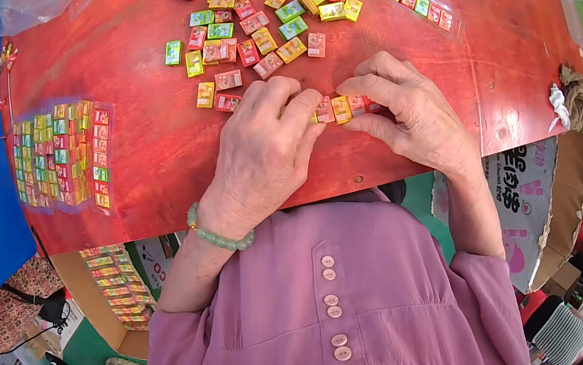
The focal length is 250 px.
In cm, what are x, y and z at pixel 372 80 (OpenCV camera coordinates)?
(6.6, -8.5, 18.7)

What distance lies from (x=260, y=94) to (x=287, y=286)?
6.52 inches

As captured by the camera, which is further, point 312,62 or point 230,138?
point 312,62

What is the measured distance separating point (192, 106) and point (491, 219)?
35.8 centimetres

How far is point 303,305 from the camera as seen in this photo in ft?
0.644

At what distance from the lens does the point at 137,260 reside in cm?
44.1

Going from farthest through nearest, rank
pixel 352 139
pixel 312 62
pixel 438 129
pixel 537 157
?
pixel 537 157, pixel 352 139, pixel 312 62, pixel 438 129

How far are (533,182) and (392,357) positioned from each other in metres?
0.630

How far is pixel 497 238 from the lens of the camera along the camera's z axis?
22.9 cm

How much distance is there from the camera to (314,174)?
25.7cm

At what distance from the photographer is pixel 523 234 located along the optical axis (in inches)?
18.45

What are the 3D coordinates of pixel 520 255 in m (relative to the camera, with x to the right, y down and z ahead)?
(0.685, 0.222, 0.483)

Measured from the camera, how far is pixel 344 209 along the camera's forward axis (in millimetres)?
284

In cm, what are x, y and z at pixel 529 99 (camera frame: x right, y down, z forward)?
(37.2, -13.1, 23.6)

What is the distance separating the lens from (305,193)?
263 millimetres

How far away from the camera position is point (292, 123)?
18.3 cm

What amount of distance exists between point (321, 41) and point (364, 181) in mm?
152

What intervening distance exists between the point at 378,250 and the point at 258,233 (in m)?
0.126

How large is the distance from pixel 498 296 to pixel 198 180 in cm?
35.3

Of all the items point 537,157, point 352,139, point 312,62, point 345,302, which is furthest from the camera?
point 537,157

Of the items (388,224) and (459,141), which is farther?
(388,224)

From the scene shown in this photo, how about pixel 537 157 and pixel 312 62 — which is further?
pixel 537 157

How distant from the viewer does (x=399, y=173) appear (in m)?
0.262
